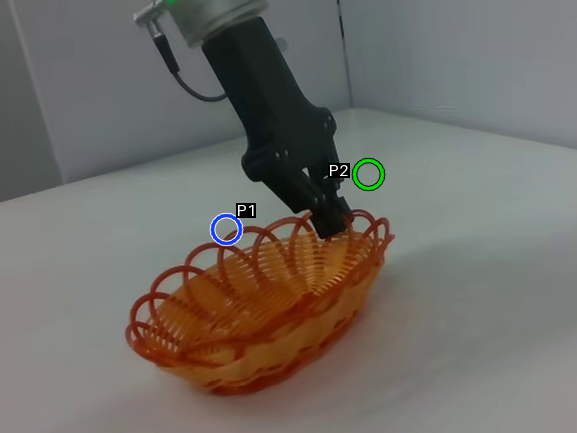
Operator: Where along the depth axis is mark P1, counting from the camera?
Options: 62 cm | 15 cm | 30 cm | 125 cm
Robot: 62 cm
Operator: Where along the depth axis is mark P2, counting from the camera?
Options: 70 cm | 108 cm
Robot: 70 cm
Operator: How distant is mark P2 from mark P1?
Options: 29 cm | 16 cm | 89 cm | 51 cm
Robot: 16 cm
